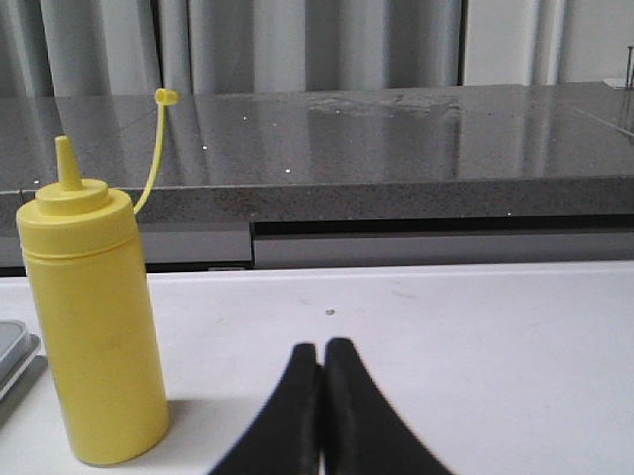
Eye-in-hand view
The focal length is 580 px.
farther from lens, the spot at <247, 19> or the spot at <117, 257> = the spot at <247, 19>
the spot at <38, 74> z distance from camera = 1.167 m
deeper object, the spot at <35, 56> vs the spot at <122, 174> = the spot at <35, 56>
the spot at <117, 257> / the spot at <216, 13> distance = 0.910 m
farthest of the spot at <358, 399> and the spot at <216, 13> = the spot at <216, 13>
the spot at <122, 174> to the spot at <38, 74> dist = 0.690 m
